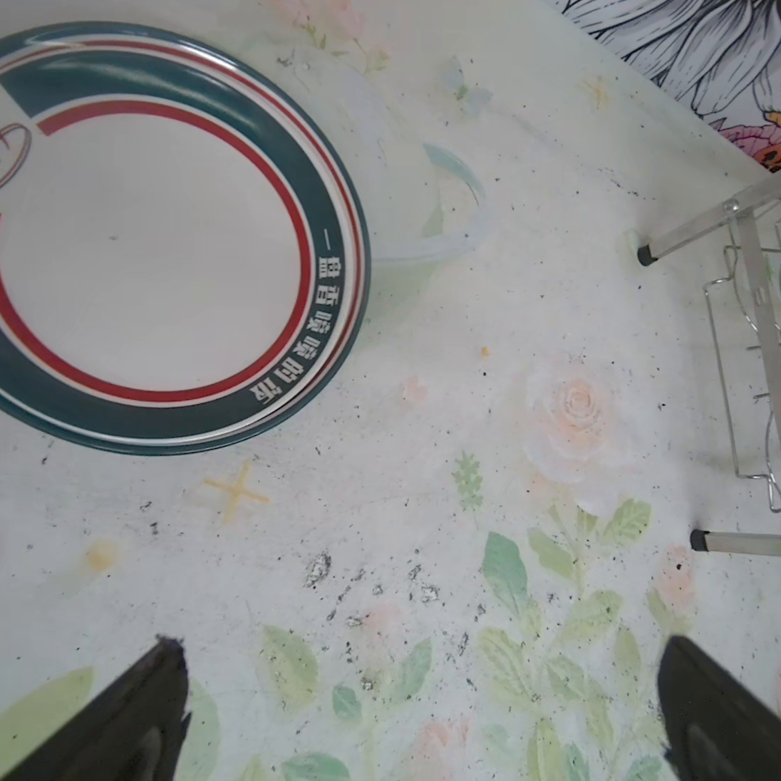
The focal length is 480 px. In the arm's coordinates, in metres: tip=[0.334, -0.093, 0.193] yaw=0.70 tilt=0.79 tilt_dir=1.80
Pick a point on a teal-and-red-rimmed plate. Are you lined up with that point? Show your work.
Teal-and-red-rimmed plate: pixel (130, 235)
Spot straight below the gripper: (278, 570)
Error right in the picture ≈ -0.084 m
Error up in the picture ≈ 0.155 m
Picture right, in the arm's axes = (cos(yaw), sin(yaw)) = (cos(0.70), sin(0.70)) = (0.765, 0.644)
Picture up, in the arm's axes = (-sin(yaw), cos(yaw)) = (-0.644, 0.765)
Move = error right × picture right + error up × picture up = -0.084 × (0.765, 0.644) + 0.155 × (-0.644, 0.765) = (-0.164, 0.064) m
Goal = tip + move = (0.334, -0.093) + (-0.164, 0.064) = (0.170, -0.029) m
Length of the move = √((-0.164)² + 0.064²) = 0.176 m
Lined up (within 0.02 m)? 0.176 ≥ 0.02, so no
